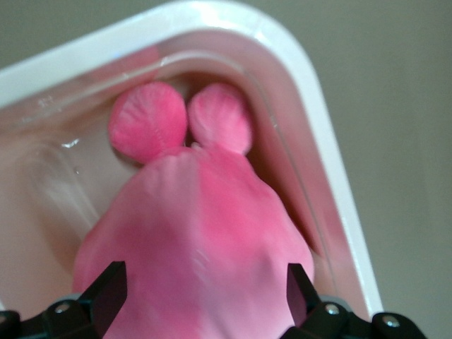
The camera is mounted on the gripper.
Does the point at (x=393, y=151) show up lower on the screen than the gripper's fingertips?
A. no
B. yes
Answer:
A
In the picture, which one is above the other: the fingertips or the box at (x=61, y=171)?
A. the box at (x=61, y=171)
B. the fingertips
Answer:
A
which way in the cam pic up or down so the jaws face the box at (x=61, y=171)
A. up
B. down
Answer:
A
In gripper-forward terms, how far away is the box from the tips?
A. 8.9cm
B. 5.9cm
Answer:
A
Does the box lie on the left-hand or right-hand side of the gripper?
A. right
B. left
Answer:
B
